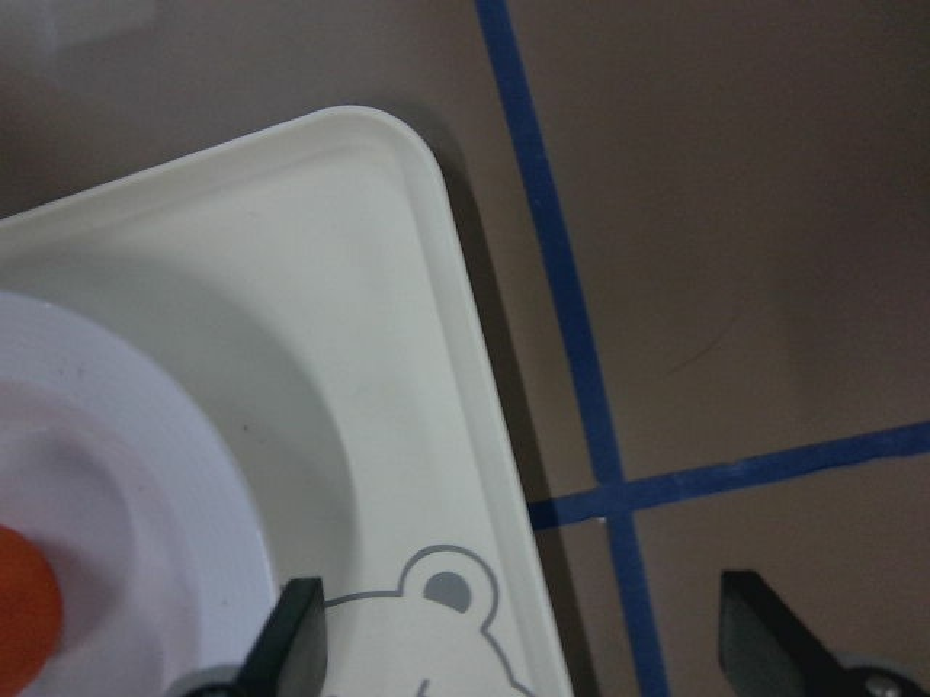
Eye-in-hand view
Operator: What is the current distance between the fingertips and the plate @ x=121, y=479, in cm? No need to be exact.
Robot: ~17 centimetres.
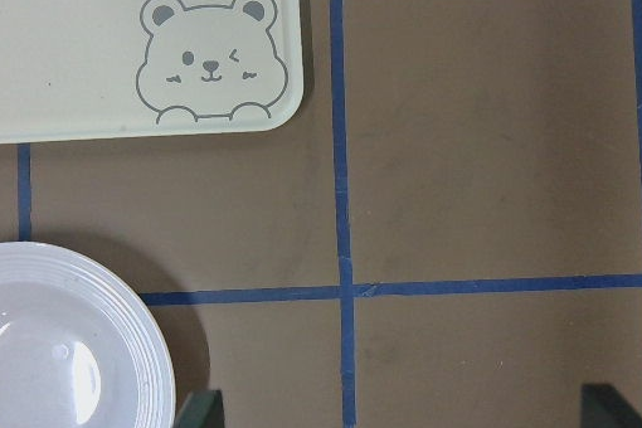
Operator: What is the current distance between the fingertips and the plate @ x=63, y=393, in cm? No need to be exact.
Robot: ~38 centimetres.
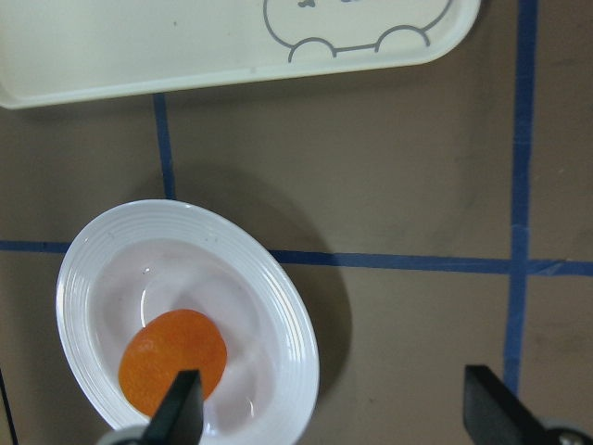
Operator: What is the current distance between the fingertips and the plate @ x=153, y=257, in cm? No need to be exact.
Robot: ~21 centimetres.
